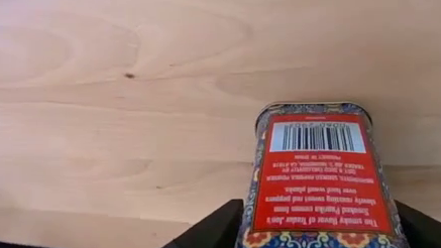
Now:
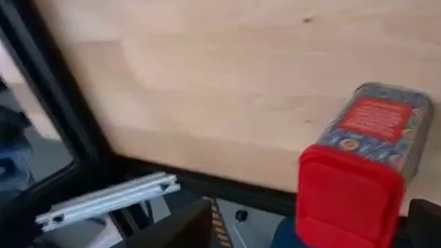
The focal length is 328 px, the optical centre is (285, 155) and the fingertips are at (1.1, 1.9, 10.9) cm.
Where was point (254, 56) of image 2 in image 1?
[79, 117]
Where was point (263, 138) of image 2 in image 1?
[113, 208]
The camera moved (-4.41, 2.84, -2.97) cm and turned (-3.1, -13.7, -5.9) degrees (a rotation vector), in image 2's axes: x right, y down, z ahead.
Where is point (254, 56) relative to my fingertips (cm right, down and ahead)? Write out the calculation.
Same point in image 1: (79, 117)
Lens distortion: small
Corrected for the turn = (79, 117) rotated by (3.1, 13.7, 5.9) degrees = (179, 89)
Shift in x = 179 - 254 = -75 px
Pixels from centre = 179 - 285 = -106 px
Depth = (focal length · move right - pixels from centre · move ahead) / shift = (328 · (-4.41) - (-106) · (-2.97)) / (-75) = (-1446.48 - 314.82) / (-75) = -1761.3 / (-75) = 23.5 cm
Right of the camera = (x - centre x) · depth / focal length = (254 - 285) · 23.5 / 328 = -2.2 cm
Down from the camera = (y - centre y) · depth / focal length = (56 - 155) · 23.5 / 328 = -7.1 cm
From the fingertips = (right, down, depth) - fingertips = (-2.2, -7.1, 23.5) - (1.1, 1.9, 10.9) = (-3.3, -9.0, 12.6) cm
Is that point where the fingertips would close? no
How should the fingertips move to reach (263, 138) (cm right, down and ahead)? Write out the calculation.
Same point in image 1: (113, 208)
Lens distortion: small
Corrected for the turn = (113, 208) rotated by (3.1, 13.7, 5.9) degrees = (201, 174)
Shift in x = 201 - 263 = -62 px
Pixels from centre = 201 - 285 = -84 px
Depth = (focal length · move right - pixels from centre · move ahead) / shift = (328 · (-4.41) - (-84) · (-2.97)) / (-62) = (-1446.48 - 249.48) / (-62) = -1695.96 / (-62) = 27.4 cm
Right of the camera = (x - centre x) · depth / focal length = (263 - 285) · 27.4 / 328 = -1.8 cm
Down from the camera = (y - centre y) · depth / focal length = (138 - 155) · 27.4 / 328 = -1.4 cm
From the fingertips = (right, down, depth) - fingertips = (-1.8, -1.4, 27.4) - (1.1, 1.9, 10.9) = (-2.9, -3.3, 16.5) cm
Is that point where the fingertips would close? no
